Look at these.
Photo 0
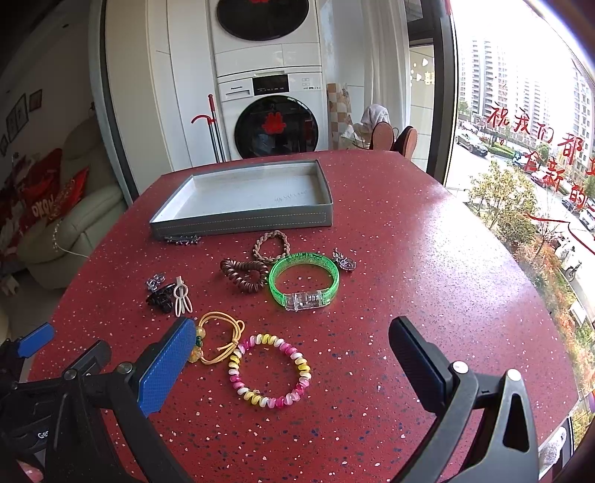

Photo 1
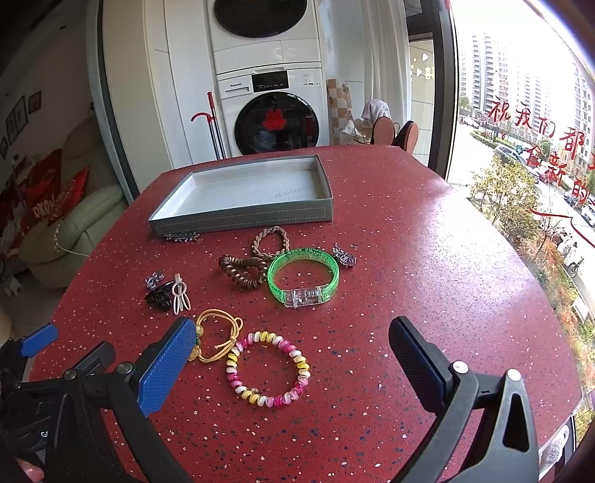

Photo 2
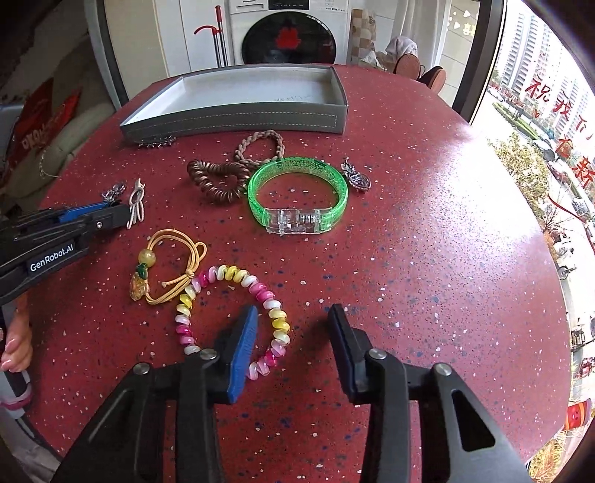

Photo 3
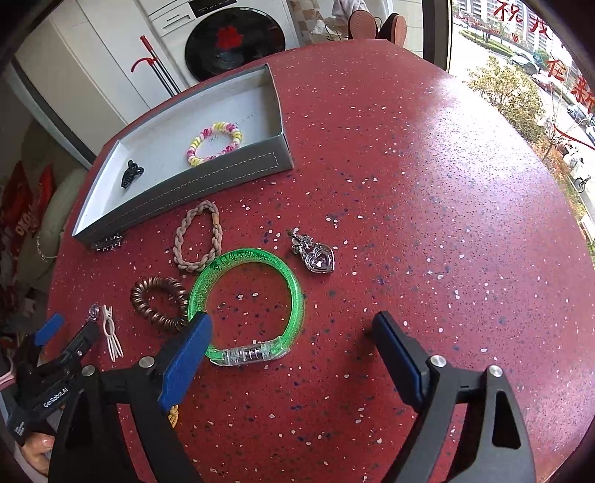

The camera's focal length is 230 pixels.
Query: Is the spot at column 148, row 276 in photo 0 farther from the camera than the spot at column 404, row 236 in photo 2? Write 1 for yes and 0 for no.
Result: 1
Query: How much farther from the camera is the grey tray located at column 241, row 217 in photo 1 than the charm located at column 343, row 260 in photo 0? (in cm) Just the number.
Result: 5.2
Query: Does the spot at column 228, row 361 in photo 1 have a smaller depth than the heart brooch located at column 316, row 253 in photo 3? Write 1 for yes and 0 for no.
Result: 0
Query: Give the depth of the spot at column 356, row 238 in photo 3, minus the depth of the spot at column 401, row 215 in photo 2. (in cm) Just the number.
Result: -2.6
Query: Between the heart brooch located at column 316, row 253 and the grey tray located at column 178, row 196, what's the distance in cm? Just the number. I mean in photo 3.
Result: 13.4
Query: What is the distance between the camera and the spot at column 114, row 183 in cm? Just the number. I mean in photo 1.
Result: 100.0
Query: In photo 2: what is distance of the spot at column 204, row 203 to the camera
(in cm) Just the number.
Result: 17.4
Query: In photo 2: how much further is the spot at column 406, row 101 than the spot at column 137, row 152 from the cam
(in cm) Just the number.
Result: 8.2
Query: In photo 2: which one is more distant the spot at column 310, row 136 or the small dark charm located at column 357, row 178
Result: spot at column 310, row 136
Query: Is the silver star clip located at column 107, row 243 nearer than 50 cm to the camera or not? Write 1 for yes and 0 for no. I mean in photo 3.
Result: 1
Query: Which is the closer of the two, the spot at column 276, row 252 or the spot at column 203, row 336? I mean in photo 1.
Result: spot at column 203, row 336
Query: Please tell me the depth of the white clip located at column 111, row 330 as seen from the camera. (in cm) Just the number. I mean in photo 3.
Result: 15.6
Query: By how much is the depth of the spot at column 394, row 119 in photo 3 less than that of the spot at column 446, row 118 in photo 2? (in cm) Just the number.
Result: 10.8
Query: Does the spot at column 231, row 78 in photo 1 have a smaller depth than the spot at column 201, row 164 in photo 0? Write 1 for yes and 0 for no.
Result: 1
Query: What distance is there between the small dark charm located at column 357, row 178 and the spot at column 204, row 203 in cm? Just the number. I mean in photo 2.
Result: 12.8
